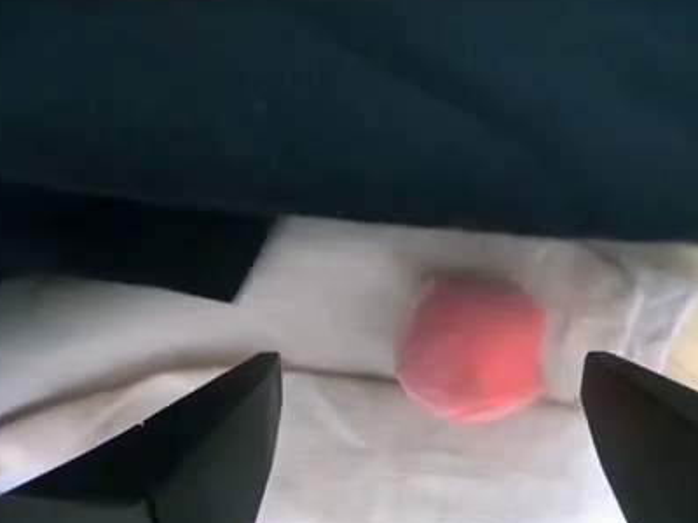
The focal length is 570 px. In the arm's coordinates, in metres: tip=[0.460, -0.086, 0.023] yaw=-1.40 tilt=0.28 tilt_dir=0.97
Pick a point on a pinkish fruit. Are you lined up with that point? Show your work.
Pinkish fruit: pixel (475, 344)
Spot straight below the gripper: (445, 368)
Gap right in the image ≈ 0.006 m
Gap up in the image ≈ 0.004 m
Image right, in the arm's axes = (cos(yaw), sin(yaw)) = (cos(-1.40), sin(-1.40)) = (0.170, -0.985)
Image up, in the arm's axes = (-sin(yaw), cos(yaw)) = (0.985, 0.170)
Move = gap right * image right + gap up * image up = 0.006 * (0.170, -0.985) + 0.004 * (0.985, 0.170) = (0.005, -0.005) m
Target = tip + move = (0.460, -0.086) + (0.005, -0.005) = (0.465, -0.091) m
Length of the move = sqrt(0.005^2 + (-0.005)^2) = 0.007 m
Lined up (within 0.02 m)? 0.007 < 0.02, so yes
